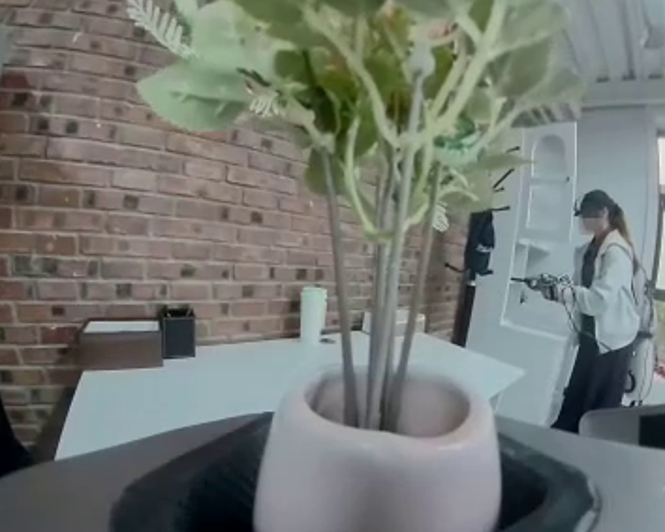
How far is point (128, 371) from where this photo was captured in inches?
23.25

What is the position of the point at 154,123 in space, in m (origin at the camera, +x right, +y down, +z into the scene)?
(-0.487, -0.393, 0.673)

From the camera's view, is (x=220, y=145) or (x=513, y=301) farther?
(x=513, y=301)

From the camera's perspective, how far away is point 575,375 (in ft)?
3.930

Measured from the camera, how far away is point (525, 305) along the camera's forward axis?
1534mm

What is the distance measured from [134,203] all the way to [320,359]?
687 mm

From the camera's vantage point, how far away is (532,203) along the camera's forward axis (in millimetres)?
1327

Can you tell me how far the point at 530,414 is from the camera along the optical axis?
3.964 feet

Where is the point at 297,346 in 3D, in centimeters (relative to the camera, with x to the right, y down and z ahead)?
(-11.8, 27.0, 92.3)

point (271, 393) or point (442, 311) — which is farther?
point (442, 311)

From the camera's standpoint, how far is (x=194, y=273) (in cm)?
79.4

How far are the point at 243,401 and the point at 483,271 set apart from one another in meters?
1.195

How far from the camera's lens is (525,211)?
135.6cm

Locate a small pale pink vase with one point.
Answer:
[376, 480]

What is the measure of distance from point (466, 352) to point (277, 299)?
29.56 inches

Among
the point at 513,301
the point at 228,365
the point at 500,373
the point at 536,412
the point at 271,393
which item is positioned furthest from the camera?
the point at 513,301

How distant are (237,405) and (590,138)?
3372mm

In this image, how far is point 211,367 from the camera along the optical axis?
691 millimetres
